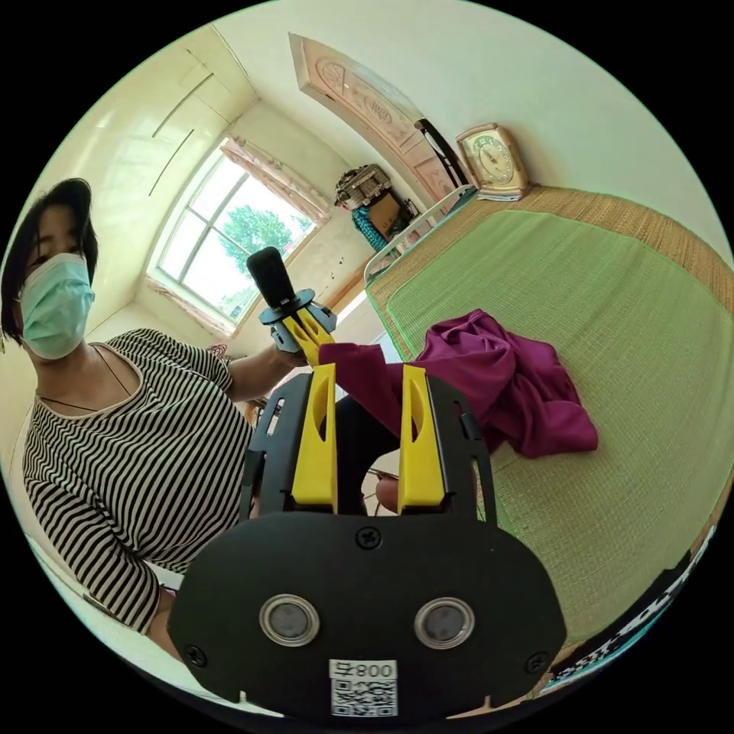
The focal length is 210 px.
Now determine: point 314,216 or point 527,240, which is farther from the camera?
point 314,216
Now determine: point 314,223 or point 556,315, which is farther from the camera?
point 314,223
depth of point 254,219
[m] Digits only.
2.37
